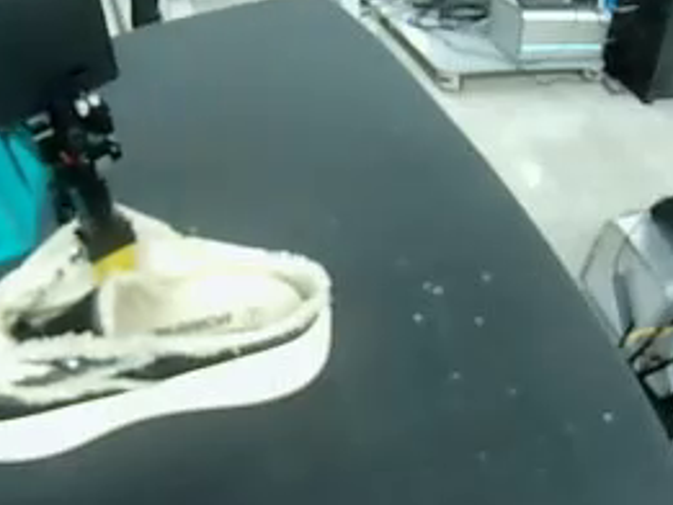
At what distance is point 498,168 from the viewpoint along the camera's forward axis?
1613mm

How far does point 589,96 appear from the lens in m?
1.945

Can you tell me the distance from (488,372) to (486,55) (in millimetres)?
1904

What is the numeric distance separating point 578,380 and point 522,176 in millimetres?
1380

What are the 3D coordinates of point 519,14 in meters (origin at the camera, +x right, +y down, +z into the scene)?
(0.684, -0.875, 1.776)

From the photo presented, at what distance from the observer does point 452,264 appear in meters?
0.374

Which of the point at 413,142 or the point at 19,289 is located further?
the point at 413,142

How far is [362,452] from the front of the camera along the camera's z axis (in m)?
0.284

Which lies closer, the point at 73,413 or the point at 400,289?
the point at 73,413

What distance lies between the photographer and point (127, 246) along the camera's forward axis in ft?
0.903

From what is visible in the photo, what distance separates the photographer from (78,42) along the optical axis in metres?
0.204

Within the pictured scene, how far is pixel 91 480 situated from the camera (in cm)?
27.1

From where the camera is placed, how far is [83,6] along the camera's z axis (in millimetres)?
200

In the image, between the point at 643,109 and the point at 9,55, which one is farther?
the point at 643,109

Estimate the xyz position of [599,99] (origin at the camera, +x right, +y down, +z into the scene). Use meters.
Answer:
(1.053, -0.634, 1.937)

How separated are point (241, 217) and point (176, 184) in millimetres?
75

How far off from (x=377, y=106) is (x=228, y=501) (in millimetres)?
379

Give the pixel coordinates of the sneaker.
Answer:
[125,343]
